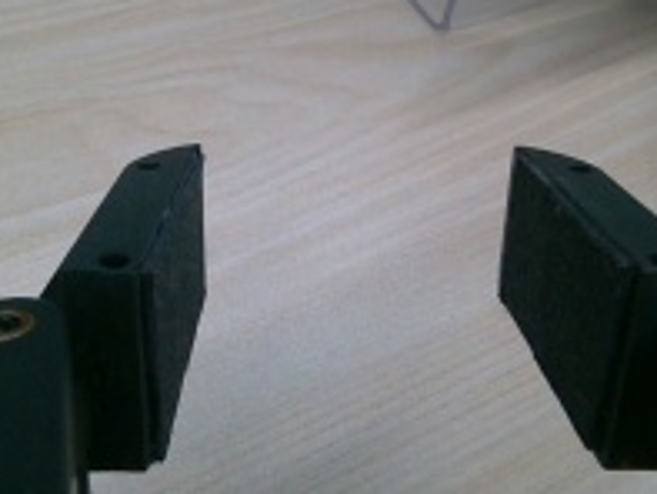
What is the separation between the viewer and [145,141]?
186 millimetres

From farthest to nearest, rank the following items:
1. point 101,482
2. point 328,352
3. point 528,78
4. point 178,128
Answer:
point 528,78 → point 178,128 → point 328,352 → point 101,482

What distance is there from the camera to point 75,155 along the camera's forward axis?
0.592ft

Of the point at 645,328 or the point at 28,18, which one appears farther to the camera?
the point at 28,18

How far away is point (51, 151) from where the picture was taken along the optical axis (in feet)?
0.591

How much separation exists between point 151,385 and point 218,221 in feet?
0.316

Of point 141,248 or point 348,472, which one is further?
point 348,472

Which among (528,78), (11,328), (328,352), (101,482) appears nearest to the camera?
(11,328)

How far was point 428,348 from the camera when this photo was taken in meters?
0.165

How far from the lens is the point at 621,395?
80 millimetres

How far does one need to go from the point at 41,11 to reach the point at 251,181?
0.086 metres

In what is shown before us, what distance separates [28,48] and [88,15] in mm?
21

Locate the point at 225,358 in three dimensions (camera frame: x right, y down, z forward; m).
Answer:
(-0.022, 0.024, 0.157)

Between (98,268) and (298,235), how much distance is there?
0.331ft

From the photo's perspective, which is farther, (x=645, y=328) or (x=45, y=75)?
(x=45, y=75)

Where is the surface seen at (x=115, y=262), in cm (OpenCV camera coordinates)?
(-2.4, 0.2, 8.1)

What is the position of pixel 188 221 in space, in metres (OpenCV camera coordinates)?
(-0.019, -0.004, 0.099)

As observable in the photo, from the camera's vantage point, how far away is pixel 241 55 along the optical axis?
0.208m

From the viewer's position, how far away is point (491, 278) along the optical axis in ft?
0.584

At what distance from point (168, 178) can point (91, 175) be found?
0.285ft

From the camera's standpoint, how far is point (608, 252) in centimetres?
7.8

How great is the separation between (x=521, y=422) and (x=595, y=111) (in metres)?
0.103

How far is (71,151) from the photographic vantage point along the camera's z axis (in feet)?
0.594
